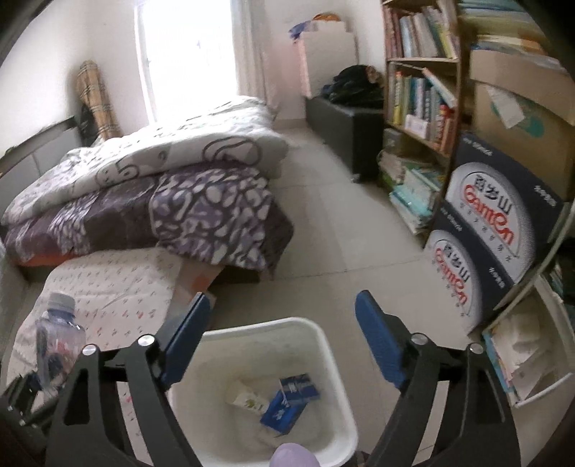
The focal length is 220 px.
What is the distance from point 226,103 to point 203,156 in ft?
3.68

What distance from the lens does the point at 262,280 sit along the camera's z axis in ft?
2.29

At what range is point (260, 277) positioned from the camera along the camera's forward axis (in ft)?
2.27

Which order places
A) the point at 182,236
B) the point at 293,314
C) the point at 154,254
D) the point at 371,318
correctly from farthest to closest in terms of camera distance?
the point at 293,314 > the point at 182,236 > the point at 154,254 > the point at 371,318

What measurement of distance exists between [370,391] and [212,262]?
480 millimetres

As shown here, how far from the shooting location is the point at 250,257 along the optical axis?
1.567 ft

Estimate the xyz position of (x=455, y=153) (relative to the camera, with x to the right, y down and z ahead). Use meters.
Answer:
(0.500, -0.245, 0.460)

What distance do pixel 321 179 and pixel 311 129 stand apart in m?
1.10

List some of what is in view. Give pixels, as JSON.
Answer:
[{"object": "bin", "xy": [311, 359]}]

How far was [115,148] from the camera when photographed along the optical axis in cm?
105.9

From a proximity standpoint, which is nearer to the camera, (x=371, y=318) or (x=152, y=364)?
(x=152, y=364)

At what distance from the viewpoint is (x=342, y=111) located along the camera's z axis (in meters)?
0.98

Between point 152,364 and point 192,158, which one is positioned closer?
point 152,364

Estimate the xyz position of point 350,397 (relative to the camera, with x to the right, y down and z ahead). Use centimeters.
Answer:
(15.7, 37.0, 39.9)

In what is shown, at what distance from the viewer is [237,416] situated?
35.7 centimetres

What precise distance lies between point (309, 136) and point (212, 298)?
1.78 meters

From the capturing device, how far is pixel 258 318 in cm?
59.3

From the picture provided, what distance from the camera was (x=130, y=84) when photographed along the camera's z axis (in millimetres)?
1642
